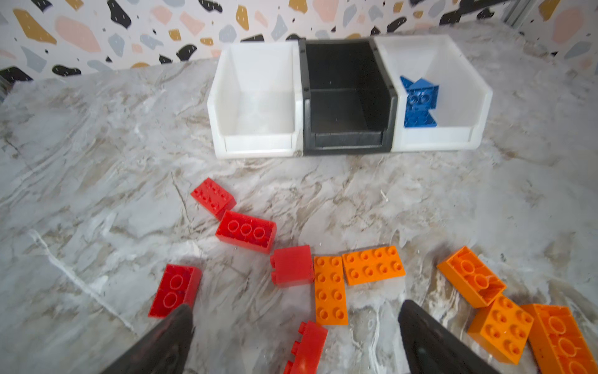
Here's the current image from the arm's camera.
[request] The gripper tips — how far from the white container seen at [256, 96]?
[reply] about 378 mm
[request] Does the black bin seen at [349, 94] lie on the left-hand or right-hand side of the gripper?
[reply] right
[request] how do i move the hand so it points straight at the blue cube lego seen at [422, 91], left/right and up/down
[reply] 212 mm right, then 80 mm up
